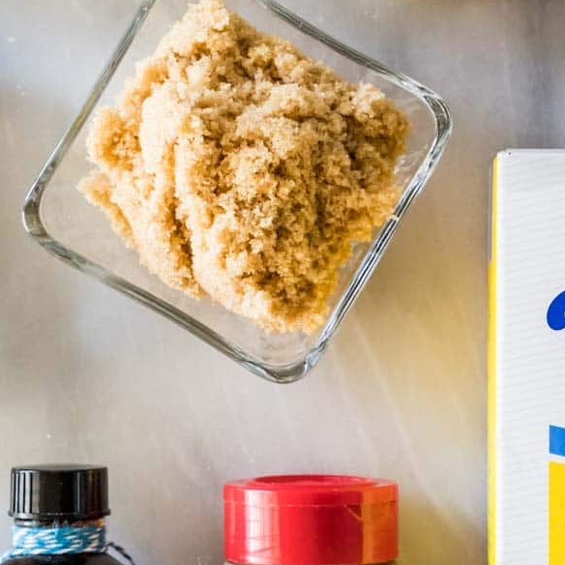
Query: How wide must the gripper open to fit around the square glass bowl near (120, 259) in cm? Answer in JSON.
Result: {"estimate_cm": 8.4}
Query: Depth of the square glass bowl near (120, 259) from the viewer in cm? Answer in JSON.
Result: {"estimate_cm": 51.5}
